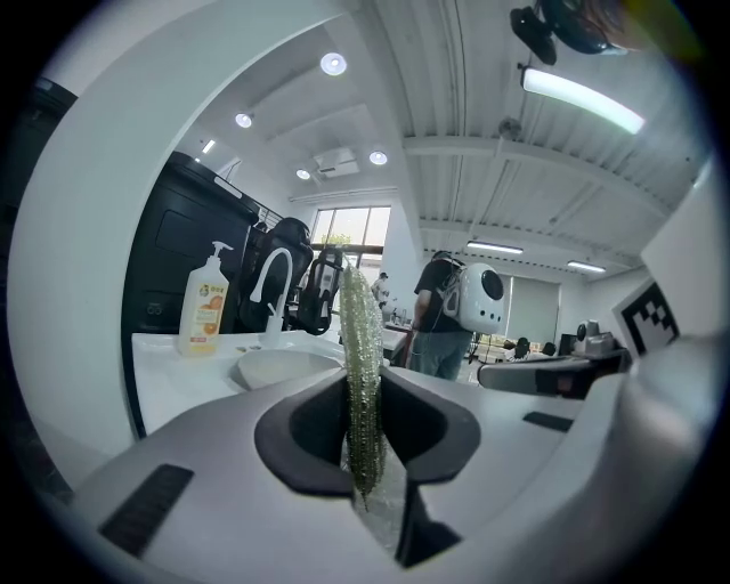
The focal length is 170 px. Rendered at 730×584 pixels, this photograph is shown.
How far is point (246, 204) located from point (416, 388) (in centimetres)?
78.4

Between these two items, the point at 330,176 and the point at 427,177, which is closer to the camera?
the point at 427,177

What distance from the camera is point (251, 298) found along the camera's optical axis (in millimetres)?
402

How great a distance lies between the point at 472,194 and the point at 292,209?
5826 mm

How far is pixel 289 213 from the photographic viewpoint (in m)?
5.76

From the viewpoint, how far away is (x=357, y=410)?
0.288ft

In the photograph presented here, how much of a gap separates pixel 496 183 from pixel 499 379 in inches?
115.81

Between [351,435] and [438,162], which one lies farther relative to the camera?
[438,162]

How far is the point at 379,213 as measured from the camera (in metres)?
5.70

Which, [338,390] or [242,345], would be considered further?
[242,345]

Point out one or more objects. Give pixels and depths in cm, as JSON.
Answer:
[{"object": "scrubber", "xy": [363, 376], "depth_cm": 9.0}, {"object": "sink", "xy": [280, 367], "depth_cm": 52.9}]

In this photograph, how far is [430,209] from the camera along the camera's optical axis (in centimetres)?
299.5

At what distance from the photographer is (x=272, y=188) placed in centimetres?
477.8

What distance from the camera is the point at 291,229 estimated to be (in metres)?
1.01

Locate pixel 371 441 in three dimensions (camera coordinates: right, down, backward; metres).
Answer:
(0.005, 0.093, -0.083)

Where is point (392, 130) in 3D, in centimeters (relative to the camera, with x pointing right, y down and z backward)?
(29.9, -156.2, -134.7)

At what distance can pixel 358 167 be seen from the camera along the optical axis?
4.54m

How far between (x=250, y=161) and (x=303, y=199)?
2.29 meters
